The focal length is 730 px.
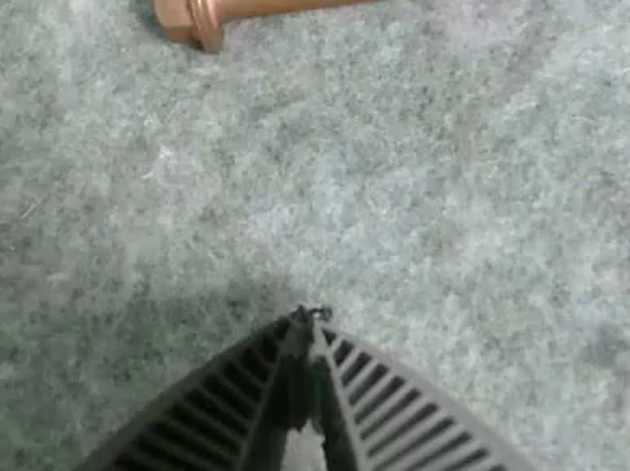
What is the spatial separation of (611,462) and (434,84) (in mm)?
77

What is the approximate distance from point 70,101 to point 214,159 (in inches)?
1.31

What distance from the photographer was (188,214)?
0.146 meters

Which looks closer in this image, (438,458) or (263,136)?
(438,458)

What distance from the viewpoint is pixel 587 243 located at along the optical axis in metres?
0.133

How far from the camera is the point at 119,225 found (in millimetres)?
148

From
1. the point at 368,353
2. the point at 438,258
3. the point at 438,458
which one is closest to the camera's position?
the point at 438,458

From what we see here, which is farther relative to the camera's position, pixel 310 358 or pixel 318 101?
pixel 318 101

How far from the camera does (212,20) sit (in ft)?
0.470

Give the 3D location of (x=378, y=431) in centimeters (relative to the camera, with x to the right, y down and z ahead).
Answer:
(0.8, 2.6, 9.6)

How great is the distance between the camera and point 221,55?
148 millimetres

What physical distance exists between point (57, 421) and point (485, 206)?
0.306 feet

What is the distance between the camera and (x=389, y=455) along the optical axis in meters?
0.092

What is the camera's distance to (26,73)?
6.08 inches

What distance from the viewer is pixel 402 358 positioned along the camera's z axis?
0.138 m

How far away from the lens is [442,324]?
13.7 cm

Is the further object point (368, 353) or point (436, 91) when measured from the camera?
point (436, 91)

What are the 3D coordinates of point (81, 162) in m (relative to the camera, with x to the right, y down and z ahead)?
(-0.047, -0.015, 0.151)

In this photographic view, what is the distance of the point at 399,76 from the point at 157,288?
6.3 centimetres

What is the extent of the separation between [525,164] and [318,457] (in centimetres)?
6.8

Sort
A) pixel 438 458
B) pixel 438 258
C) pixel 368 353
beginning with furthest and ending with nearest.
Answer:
pixel 438 258, pixel 368 353, pixel 438 458

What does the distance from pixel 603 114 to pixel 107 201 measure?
9.8 centimetres

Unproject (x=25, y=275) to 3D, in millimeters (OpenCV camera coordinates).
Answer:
(-58, 8, 151)
